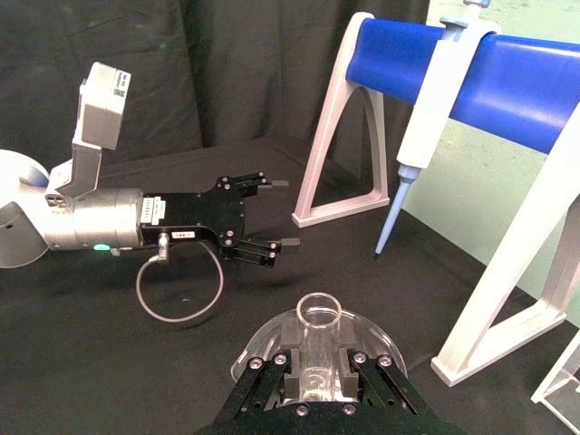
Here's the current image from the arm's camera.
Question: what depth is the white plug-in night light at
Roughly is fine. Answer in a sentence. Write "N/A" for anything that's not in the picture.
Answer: N/A

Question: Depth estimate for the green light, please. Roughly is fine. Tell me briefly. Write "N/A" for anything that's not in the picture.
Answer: 13 inches or so.

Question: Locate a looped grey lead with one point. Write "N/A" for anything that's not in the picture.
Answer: column 184, row 319

